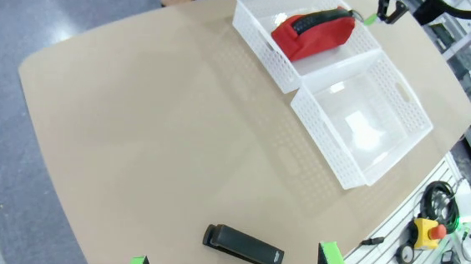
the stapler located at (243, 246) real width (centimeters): 3.4
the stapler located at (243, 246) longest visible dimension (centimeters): 12.2
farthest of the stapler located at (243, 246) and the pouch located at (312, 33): pouch
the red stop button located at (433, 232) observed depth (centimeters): 61.5
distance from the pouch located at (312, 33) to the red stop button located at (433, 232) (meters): 0.578
